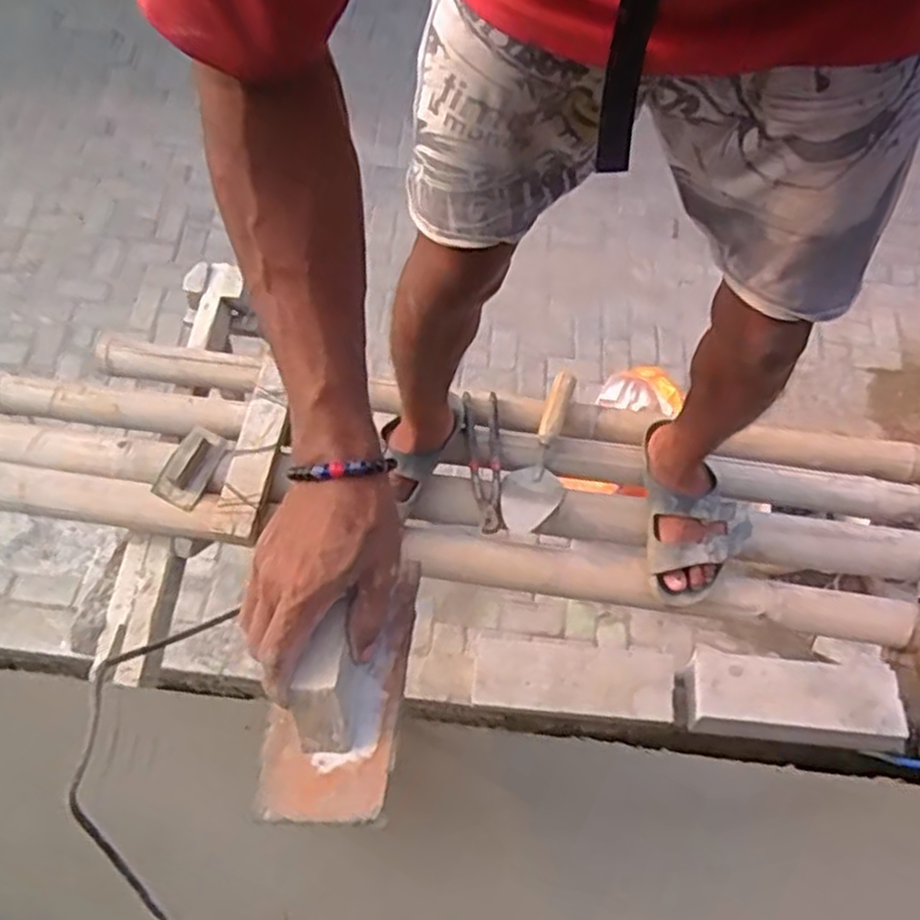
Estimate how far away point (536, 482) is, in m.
1.147
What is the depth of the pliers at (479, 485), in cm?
116.3
